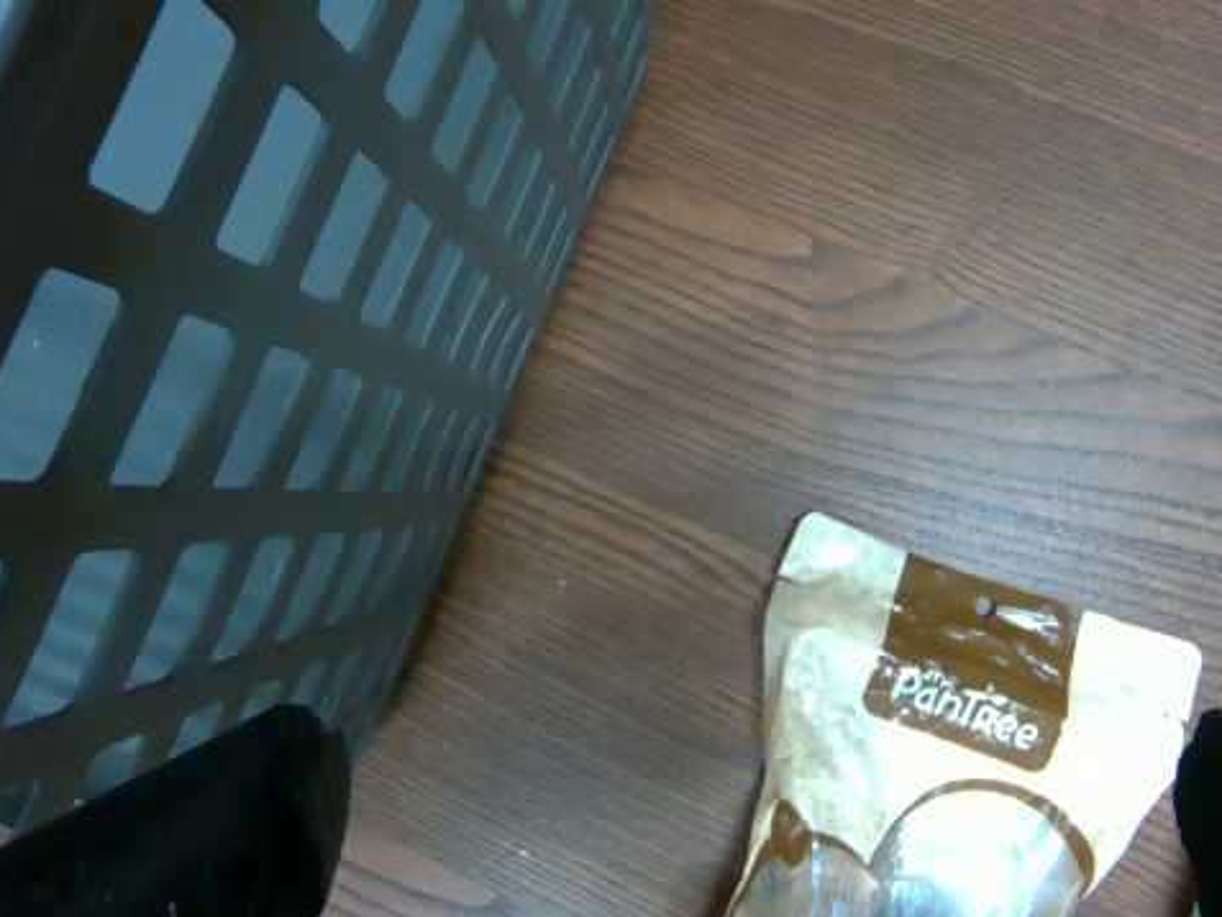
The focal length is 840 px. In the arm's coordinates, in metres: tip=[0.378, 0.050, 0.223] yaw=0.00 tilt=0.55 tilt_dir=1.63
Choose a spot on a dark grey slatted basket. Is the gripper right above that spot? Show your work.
Dark grey slatted basket: at (249, 193)
Going straight down, the gripper lands at: (751, 608)
Offset right in the image ~ -0.072 m
Offset up in the image ~ 0.076 m
Image right, in the arm's axes = (cos(yaw), sin(yaw)) = (cos(0.00), sin(0.00)) = (1.000, 0.000)
Image up, in the arm's axes = (-sin(yaw), cos(yaw)) = (0.000, 1.000)
Move = offset right * image right + offset up * image up = -0.072 * (1.000, 0.000) + 0.076 * (0.000, 1.000) = (-0.072, 0.076) m
Target = tip + move = (0.378, 0.050) + (-0.072, 0.076) = (0.306, 0.126) m
Distance to move = sqrt((-0.072)**2 + 0.076**2) = 0.105 m
Lined up (within 0.02 m)? 0.105 >= 0.02, so no
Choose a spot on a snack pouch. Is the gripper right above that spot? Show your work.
Snack pouch: at (977, 708)
Going straight down, the gripper lands at: (751, 608)
Offset right in the image ~ 0.082 m
Offset up in the image ~ -0.033 m
Image right, in the arm's axes = (cos(yaw), sin(yaw)) = (cos(0.00), sin(0.00)) = (1.000, 0.000)
Image up, in the arm's axes = (-sin(yaw), cos(yaw)) = (0.000, 1.000)
Move = offset right * image right + offset up * image up = 0.082 * (1.000, 0.000) + (-0.033) * (0.000, 1.000) = (0.082, -0.033) m
Target = tip + move = (0.378, 0.050) + (0.082, -0.033) = (0.460, 0.017) m
Distance to move = sqrt(0.082**2 + (-0.033)**2) = 0.088 m
Lined up (within 0.02 m)? 0.088 >= 0.02, so no
